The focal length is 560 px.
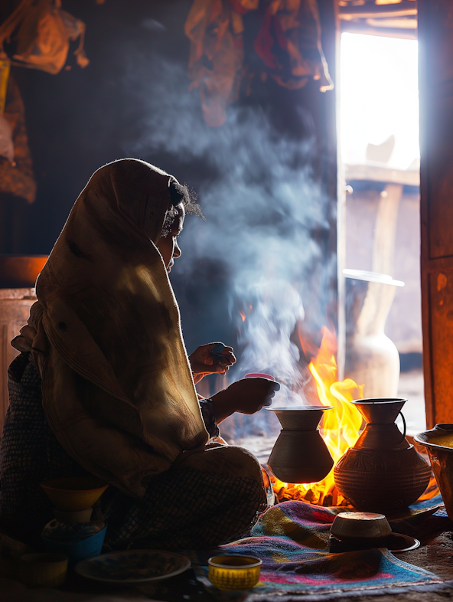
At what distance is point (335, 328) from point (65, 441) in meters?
5.84

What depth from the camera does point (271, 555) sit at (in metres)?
2.52

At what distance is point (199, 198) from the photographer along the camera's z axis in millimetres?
7127

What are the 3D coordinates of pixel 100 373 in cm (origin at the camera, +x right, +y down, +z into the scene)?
(-48, 28, 215)

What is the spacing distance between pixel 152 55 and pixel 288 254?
3071 millimetres

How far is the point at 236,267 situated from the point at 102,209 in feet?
16.3

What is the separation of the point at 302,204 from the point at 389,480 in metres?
4.93

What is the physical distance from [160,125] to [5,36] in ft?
6.51

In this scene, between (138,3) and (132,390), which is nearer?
(132,390)

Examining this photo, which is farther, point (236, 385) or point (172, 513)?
point (236, 385)

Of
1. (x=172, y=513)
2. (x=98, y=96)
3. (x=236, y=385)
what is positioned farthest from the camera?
(x=98, y=96)

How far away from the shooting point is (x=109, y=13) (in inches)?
268

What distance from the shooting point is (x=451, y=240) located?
172 inches

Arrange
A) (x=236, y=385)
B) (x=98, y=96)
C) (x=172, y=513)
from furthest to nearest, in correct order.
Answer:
(x=98, y=96) > (x=236, y=385) > (x=172, y=513)

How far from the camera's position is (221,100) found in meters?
7.26

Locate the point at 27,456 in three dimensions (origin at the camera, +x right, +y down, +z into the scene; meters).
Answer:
(-0.78, 0.60, 2.18)

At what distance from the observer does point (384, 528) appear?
8.42 feet

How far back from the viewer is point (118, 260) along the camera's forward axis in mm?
2292

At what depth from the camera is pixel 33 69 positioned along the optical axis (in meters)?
6.49

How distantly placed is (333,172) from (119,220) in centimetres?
580

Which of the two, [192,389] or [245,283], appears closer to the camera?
[192,389]

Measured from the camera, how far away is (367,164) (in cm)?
1121

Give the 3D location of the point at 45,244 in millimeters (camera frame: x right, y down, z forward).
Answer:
(-2100, -653, 6478)
